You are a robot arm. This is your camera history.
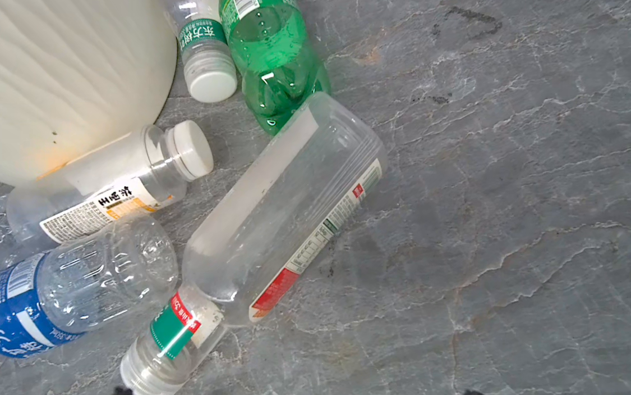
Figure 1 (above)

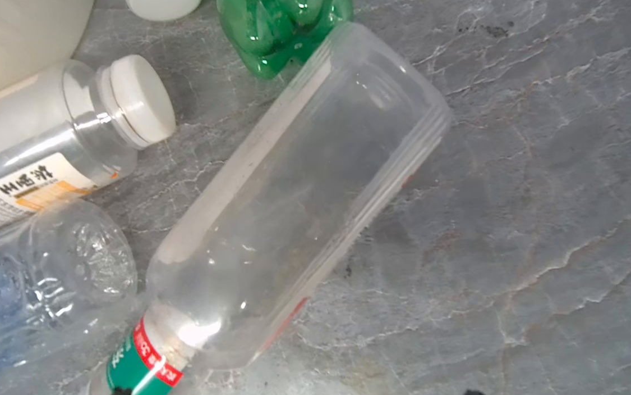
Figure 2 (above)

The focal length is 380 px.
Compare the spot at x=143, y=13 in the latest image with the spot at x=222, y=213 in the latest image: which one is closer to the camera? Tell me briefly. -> Closer: the spot at x=222, y=213 in the latest image
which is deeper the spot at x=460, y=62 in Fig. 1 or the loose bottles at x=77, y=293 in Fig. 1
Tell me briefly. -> That's the spot at x=460, y=62 in Fig. 1.
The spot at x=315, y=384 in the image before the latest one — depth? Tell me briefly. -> Around 24.5 centimeters.
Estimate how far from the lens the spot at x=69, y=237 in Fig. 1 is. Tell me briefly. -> Looks like 27.1 centimeters.
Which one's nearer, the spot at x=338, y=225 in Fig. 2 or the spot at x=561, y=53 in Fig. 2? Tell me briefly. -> The spot at x=338, y=225 in Fig. 2 is closest.
